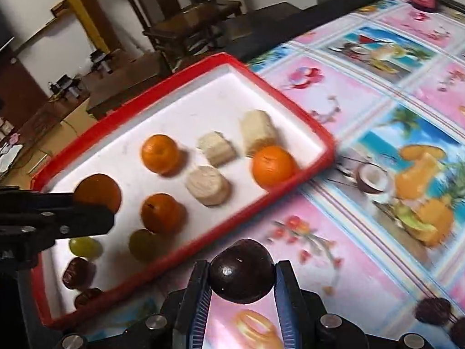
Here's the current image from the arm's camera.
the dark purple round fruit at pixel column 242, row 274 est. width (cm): 2.8
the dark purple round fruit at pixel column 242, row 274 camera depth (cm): 11.0
